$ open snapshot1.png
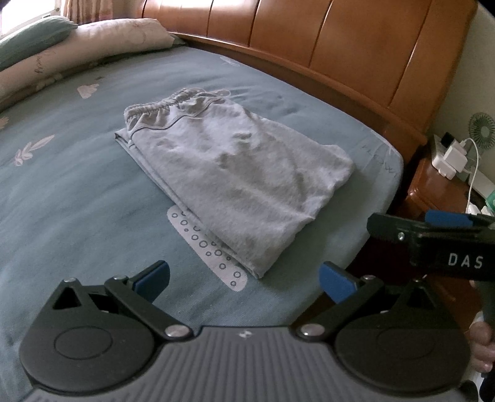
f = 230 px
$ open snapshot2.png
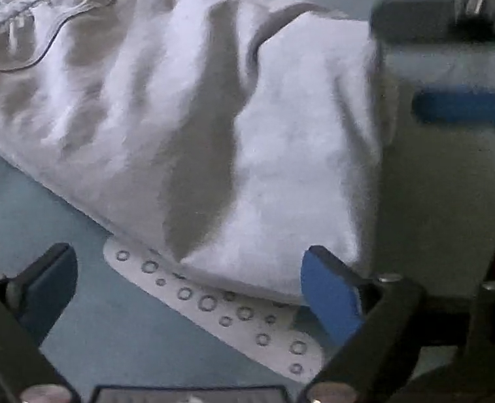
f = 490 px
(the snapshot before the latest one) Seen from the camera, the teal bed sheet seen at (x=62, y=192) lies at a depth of 10.3 inches.
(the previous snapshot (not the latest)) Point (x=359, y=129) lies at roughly 19.1 inches from the camera.
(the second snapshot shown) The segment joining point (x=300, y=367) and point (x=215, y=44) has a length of 8.3 inches.
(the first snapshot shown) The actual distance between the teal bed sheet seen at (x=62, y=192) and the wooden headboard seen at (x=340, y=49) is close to 26.5 inches.
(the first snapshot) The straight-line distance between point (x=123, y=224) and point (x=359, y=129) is 20.6 inches.
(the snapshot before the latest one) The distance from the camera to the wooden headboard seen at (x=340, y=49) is 18.1 inches.
